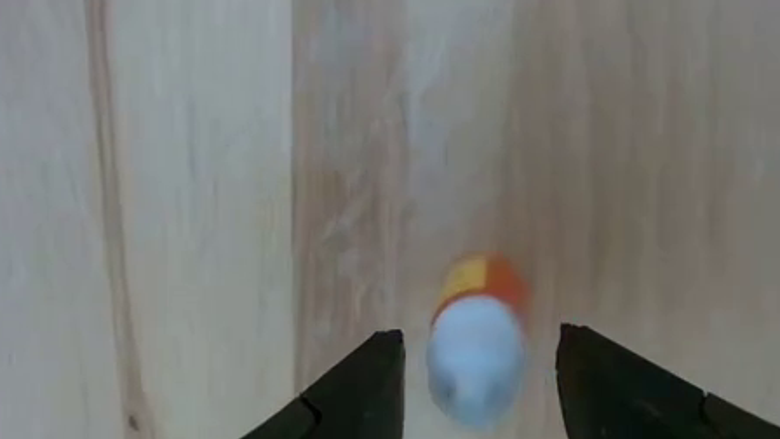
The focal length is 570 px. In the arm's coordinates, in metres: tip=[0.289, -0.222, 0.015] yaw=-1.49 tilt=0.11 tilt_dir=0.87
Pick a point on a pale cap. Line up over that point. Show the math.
Pale cap: pixel (476, 351)
Going straight down, the gripper lands at: (476, 341)
Error right in the image ≈ -0.001 m
Error up in the image ≈ 0.005 m
Image right, in the arm's axes = (cos(yaw), sin(yaw)) = (cos(-1.49), sin(-1.49)) = (0.081, -0.997)
Image up, in the arm's axes = (-sin(yaw), cos(yaw)) = (0.997, 0.081)
Move = error right × image right + error up × image up = -0.001 × (0.081, -0.997) + 0.005 × (0.997, 0.081) = (0.005, 0.001) m
Goal = tip + move = (0.289, -0.222) + (0.005, 0.001) = (0.294, -0.221) m
Length of the move = √(0.005² + 0.001²) = 0.005 m
Lined up before moving (within 0.02 m)? 0.005 < 0.02, so yes
